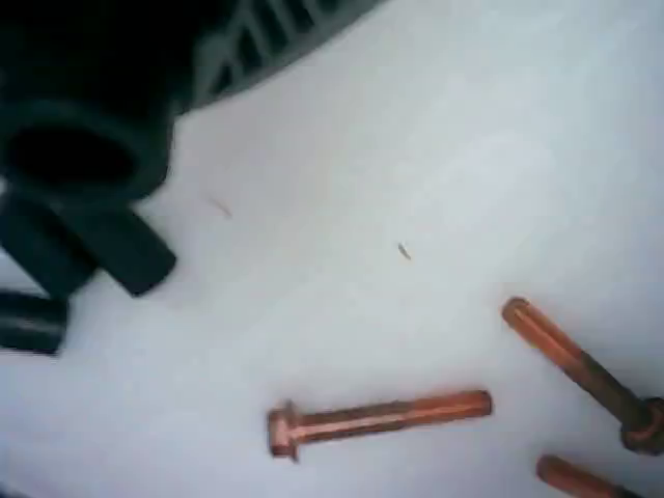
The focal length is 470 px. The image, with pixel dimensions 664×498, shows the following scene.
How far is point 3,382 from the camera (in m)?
0.200

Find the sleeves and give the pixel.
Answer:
(105, 250)
